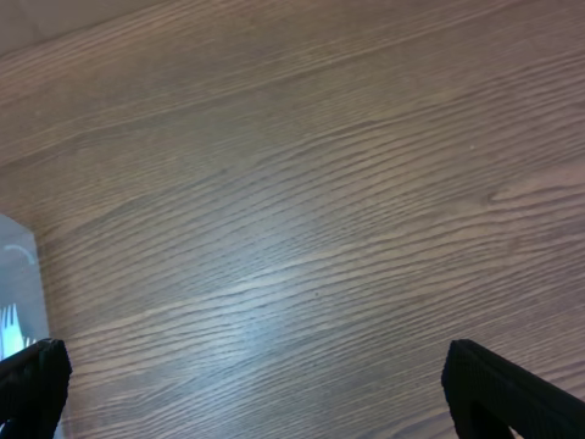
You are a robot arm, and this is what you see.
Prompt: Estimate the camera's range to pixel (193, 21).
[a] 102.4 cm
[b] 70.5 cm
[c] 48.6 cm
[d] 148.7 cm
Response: [c]

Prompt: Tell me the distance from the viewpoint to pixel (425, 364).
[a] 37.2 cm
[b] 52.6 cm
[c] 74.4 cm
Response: [a]

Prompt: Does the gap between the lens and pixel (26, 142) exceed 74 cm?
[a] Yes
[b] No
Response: [b]

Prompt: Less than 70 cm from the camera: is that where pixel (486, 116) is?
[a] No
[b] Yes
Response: [b]

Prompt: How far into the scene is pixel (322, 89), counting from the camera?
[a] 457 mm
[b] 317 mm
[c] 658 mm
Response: [a]

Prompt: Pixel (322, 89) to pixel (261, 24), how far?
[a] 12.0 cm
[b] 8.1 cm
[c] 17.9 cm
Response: [a]

